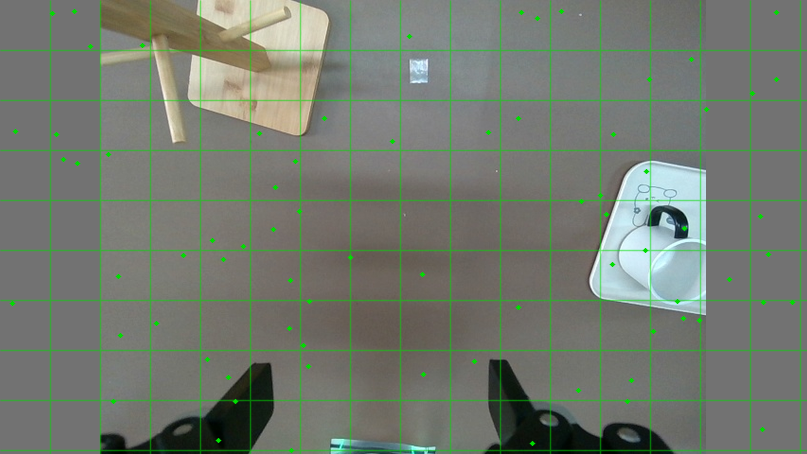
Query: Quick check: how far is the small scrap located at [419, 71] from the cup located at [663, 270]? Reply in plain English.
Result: The direct distance between the small scrap located at [419, 71] and the cup located at [663, 270] works out to 47.9 centimetres.
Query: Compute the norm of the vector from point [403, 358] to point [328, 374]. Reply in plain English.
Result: Taking depth into account, point [403, 358] and point [328, 374] are 13.2 centimetres apart.
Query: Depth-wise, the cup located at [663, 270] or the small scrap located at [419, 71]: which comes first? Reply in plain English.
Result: Of the two, the cup located at [663, 270] and the small scrap located at [419, 71], the one nearest the camera is the small scrap.
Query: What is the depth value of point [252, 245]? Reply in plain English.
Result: The range from the camera to point [252, 245] is 55.6 centimetres.
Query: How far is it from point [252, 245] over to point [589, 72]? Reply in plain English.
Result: The 3D distance between point [252, 245] and point [589, 72] comes to 53.9 centimetres.
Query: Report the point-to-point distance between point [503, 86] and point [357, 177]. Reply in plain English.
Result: The estimated distance from point [357, 177] to point [503, 86] is 23.5 centimetres.
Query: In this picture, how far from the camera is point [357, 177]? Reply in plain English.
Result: In camera coordinates, point [357, 177] has a depth of 52.6 centimetres.
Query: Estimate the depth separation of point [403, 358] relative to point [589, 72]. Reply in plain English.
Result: Point [403, 358] sits deeper in the scene than point [589, 72], by 13.1 centimetres.
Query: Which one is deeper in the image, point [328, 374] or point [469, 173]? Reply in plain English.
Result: Looking at point [469, 173] and point [328, 374], the one further back is point [328, 374].
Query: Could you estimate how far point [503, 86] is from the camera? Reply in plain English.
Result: The camera is separated from point [503, 86] by 49.1 centimetres.
